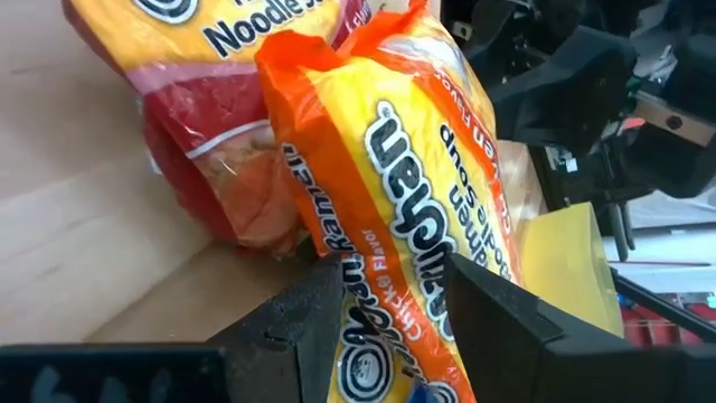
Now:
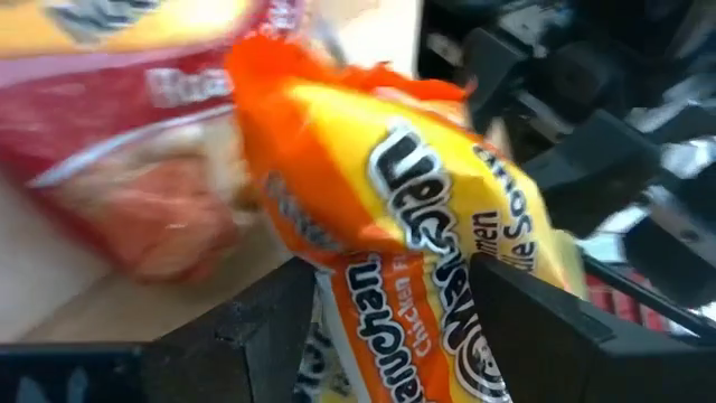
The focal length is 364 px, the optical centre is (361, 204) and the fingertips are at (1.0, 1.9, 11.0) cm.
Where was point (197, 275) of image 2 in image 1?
[282, 247]
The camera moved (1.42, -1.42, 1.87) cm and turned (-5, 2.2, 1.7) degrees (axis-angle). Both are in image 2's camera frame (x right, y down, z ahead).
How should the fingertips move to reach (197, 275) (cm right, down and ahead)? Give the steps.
Same point in image 1: (282, 247)
Lens distortion: small
Without the rotation = (282, 247) rotated by (5, -2.2, -1.7) degrees = (269, 218)
Parallax in x = 269 - 197 = 72 px
Pixels from centre = 269 - 361 = -92 px
Depth = (focal length * move right - pixels from centre * move ahead) / parallax = (364 * 1.42 - (-92) * 1.87) / 72 = (516.88 - (-172.04)) / 72 = 688.92 / 72 = 9.6 cm
Right of the camera = (x - centre x) * depth / focal length = (197 - 361) * 9.6 / 364 = -4.3 cm
Down from the camera = (y - centre y) * depth / focal length = (275 - 204) * 9.6 / 364 = 1.9 cm
Offset = (right, down, depth) - fingertips = (-4.3, 1.9, 9.6) - (1.0, 1.9, 11.0) = (-5.3, 0.0, -1.4) cm
Between the fingers? no
